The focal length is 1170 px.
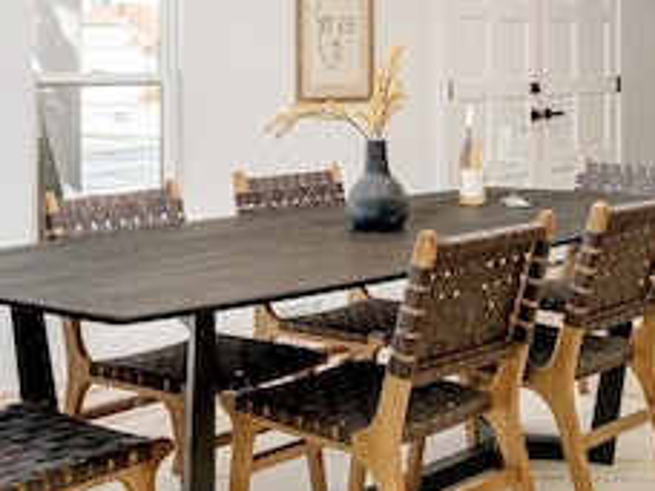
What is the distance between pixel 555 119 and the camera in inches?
289

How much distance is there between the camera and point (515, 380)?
8.78ft

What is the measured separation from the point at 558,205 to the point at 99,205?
1.47 m

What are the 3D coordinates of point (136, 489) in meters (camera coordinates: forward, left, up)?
(2.40, 0.38, -0.48)

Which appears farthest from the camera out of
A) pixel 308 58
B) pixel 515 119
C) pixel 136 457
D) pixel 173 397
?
pixel 515 119

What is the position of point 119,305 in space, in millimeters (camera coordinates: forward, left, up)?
(2255, 400, -113)

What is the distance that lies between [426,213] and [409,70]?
2743 mm

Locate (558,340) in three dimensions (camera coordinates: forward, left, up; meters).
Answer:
(2.99, -0.58, -0.23)

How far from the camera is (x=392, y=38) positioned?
608cm

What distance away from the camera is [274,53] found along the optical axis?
5406 mm

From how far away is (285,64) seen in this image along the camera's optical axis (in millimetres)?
5464

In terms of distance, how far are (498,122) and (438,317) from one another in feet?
15.2

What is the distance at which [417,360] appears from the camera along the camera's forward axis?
7.80 ft

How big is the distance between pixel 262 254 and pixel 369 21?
326 centimetres

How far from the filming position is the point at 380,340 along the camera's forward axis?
3389mm

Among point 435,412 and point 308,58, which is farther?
point 308,58

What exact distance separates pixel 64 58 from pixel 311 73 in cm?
131

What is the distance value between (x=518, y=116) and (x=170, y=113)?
2680 mm

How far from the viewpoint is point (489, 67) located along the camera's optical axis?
675 centimetres

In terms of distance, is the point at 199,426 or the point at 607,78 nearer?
the point at 199,426

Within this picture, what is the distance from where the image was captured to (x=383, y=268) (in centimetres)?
267

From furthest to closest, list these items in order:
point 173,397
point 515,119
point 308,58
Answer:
point 515,119
point 308,58
point 173,397

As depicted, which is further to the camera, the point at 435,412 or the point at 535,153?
the point at 535,153
